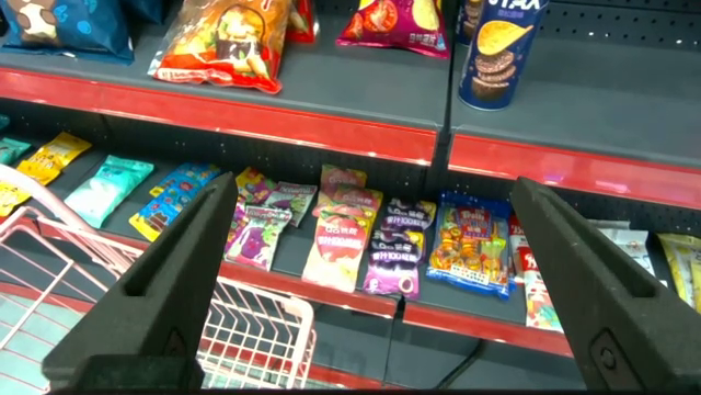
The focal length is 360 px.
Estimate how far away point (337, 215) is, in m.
0.791
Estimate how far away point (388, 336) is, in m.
1.072
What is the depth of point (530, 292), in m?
0.705
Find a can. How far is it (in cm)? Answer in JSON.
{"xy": [509, 20], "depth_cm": 36.2}
